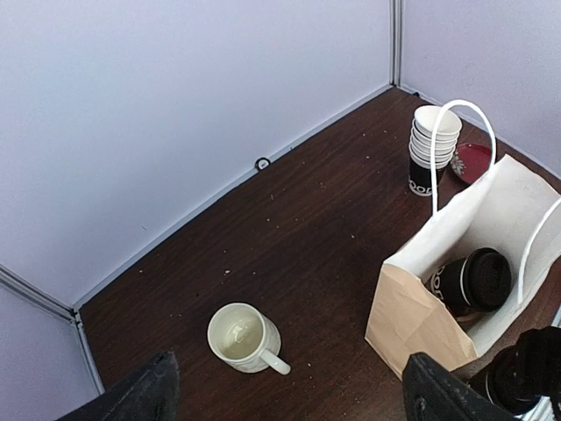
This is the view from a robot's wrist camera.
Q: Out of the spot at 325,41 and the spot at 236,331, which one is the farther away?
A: The spot at 325,41
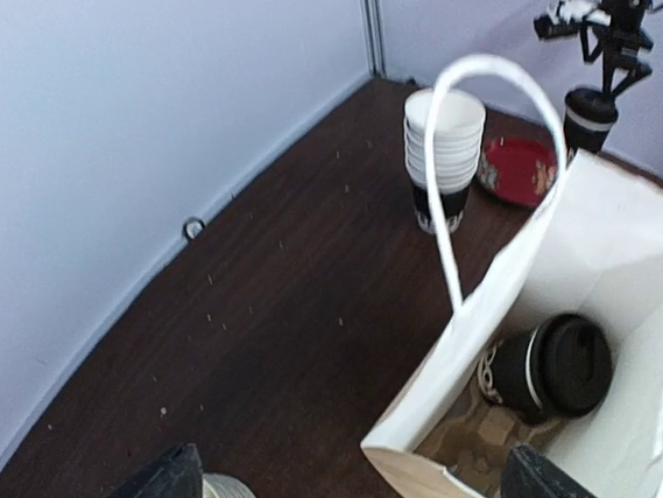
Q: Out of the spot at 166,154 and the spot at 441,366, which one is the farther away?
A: The spot at 166,154
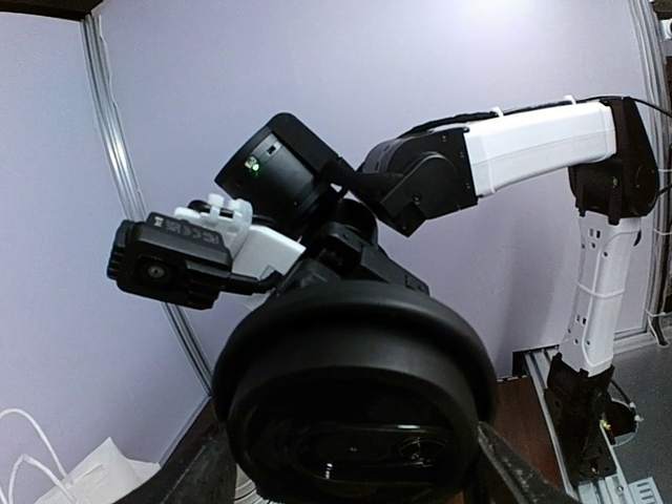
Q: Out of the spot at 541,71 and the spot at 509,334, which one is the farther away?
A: The spot at 509,334
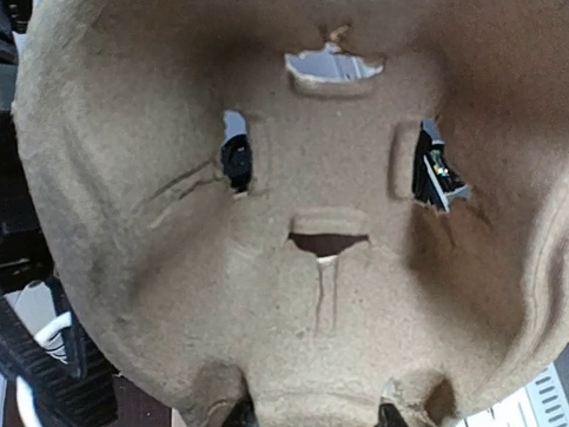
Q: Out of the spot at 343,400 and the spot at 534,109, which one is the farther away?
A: The spot at 343,400
